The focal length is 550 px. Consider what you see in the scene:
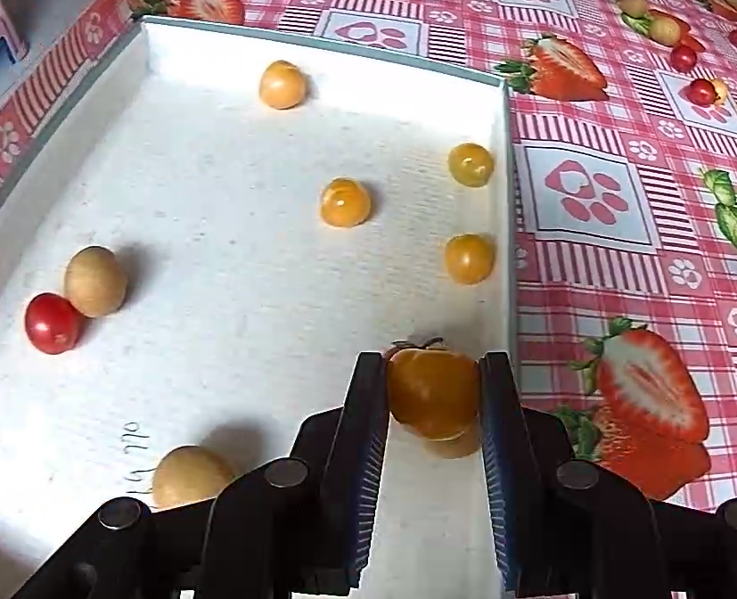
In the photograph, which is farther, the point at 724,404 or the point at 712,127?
the point at 712,127

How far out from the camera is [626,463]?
0.190 metres

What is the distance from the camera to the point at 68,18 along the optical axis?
129.5cm

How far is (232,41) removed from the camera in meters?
0.267

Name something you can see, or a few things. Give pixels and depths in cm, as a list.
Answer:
- red cherry tomato (53, 324): 17.6 cm
- small orange tomato-like fruit (434, 392): 11.5 cm
- white tray (505, 172): 22.9 cm

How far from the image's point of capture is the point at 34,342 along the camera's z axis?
0.175 metres

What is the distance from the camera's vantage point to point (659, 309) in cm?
23.1

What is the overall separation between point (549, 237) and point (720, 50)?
34.2 cm

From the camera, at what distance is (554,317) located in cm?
22.5

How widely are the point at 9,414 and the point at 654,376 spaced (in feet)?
0.851

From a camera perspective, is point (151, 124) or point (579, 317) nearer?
point (579, 317)

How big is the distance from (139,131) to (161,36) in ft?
0.200

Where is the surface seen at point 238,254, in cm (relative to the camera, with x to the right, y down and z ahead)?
(-5.4, -1.8, 22.3)

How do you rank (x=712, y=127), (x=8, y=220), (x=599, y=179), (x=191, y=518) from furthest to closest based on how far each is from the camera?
(x=712, y=127)
(x=599, y=179)
(x=8, y=220)
(x=191, y=518)

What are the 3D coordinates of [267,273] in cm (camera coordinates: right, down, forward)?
(-4.1, -1.0, 21.9)

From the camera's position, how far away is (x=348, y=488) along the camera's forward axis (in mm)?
83

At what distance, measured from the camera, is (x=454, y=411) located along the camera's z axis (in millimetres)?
115

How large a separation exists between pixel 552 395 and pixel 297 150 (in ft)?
0.536
